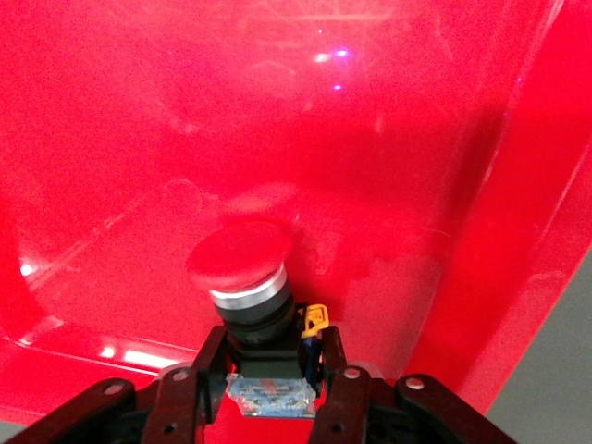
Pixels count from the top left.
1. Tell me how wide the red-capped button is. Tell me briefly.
The width of the red-capped button is 3.7cm.
